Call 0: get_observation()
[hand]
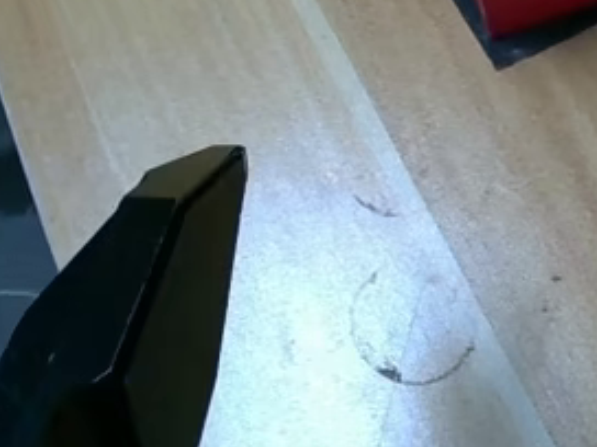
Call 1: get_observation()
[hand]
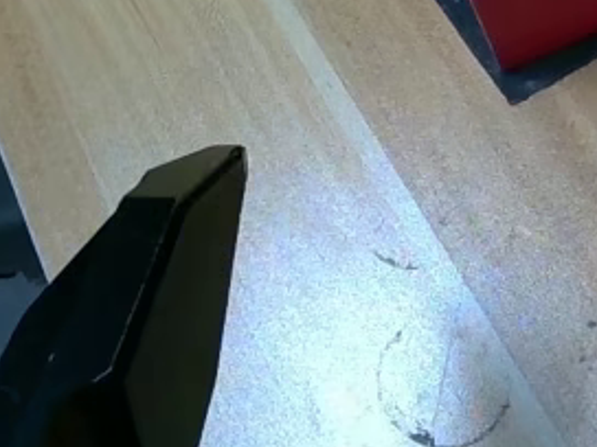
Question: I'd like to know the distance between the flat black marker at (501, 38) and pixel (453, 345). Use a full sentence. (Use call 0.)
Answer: The Euclidean distance from the flat black marker at (501, 38) to pixel (453, 345) measures 7.8 cm.

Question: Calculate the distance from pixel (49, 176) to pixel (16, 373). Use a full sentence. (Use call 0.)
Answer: The 3D distance between pixel (49, 176) and pixel (16, 373) comes to 16.3 cm.

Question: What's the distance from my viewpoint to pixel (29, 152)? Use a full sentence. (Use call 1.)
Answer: The z-distance from the camera to pixel (29, 152) is 24.9 cm.

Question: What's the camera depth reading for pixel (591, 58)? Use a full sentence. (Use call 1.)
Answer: The distance from the camera to pixel (591, 58) is 19.6 cm.

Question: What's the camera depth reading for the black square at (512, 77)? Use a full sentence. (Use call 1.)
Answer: Seen from the camera, the black square at (512, 77) lies at a depth of 20.3 cm.

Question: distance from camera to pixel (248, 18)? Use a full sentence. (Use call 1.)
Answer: As far as I can tell, pixel (248, 18) is 23.7 cm from the camera.

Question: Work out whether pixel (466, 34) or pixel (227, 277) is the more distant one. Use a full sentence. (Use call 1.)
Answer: Between pixel (227, 277) and pixel (466, 34), the one that lies farther from the camera is pixel (466, 34).

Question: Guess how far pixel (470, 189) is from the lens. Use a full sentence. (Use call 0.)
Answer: Looking through the camera, pixel (470, 189) is about 20.6 cm away.

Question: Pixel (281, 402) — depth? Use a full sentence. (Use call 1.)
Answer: The distance from the camera to pixel (281, 402) comes out to 20.2 cm.

